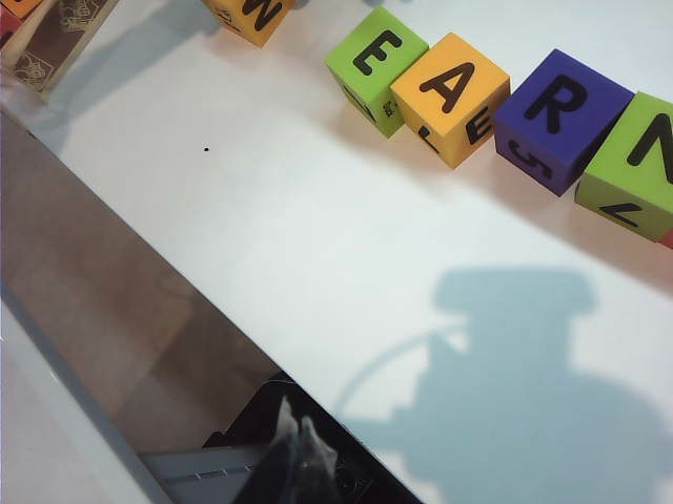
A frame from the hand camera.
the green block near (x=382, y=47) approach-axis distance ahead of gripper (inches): 10.5
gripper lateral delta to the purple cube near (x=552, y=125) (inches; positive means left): -4.6
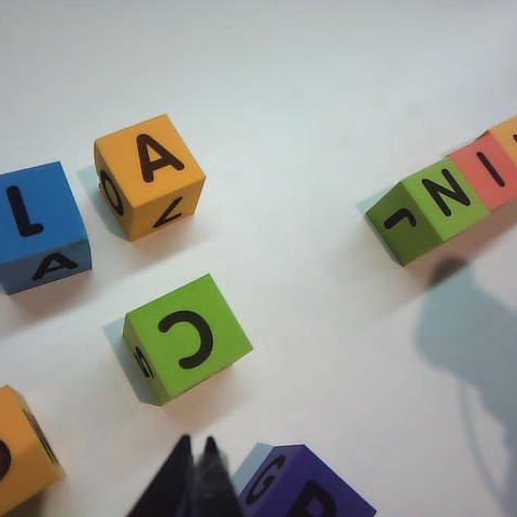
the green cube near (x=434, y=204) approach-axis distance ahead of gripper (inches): 9.8
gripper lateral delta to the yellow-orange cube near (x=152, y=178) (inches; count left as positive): +1.8
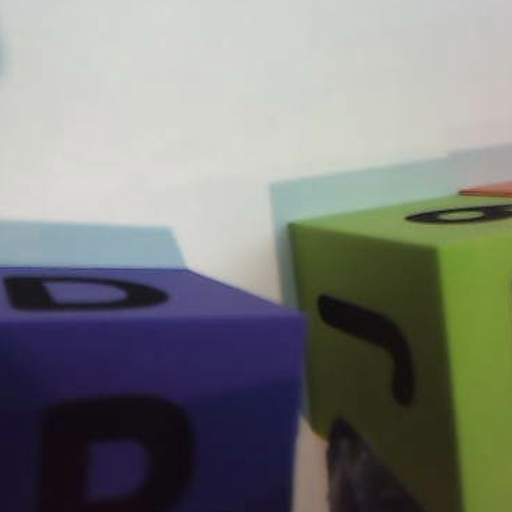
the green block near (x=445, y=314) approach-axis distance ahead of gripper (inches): 0.6
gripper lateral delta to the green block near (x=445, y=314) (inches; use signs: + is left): -2.0
